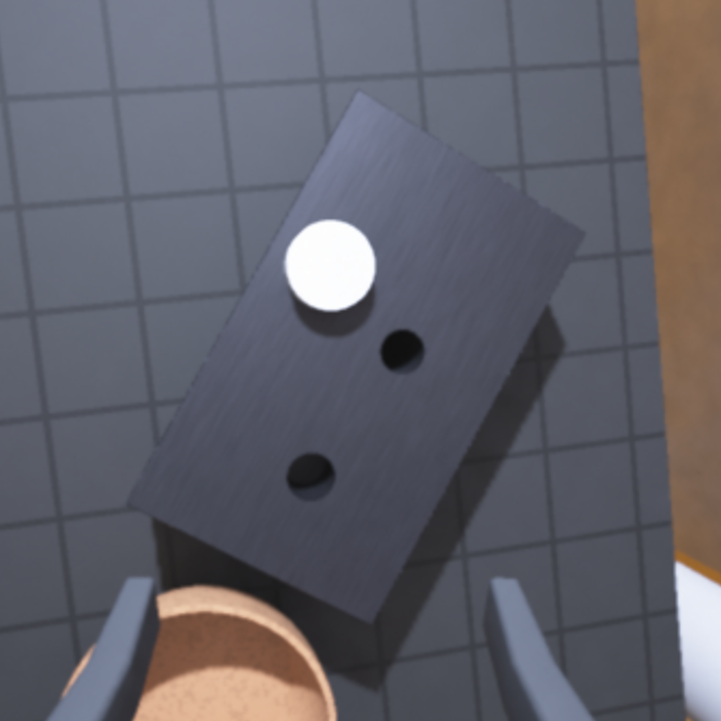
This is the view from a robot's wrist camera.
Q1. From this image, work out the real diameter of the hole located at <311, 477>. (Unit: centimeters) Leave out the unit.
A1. 1.8

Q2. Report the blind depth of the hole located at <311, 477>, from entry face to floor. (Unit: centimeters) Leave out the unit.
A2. 2.6

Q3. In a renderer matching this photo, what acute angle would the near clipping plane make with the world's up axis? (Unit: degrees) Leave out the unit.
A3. 79

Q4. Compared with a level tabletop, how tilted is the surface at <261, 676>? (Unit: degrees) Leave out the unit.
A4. 0

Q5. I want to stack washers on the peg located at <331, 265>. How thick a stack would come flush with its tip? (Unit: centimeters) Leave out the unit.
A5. 1.2

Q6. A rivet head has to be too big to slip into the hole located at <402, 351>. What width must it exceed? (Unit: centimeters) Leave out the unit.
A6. 1.7

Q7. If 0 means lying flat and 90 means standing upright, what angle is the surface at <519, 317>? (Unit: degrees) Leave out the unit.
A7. 0

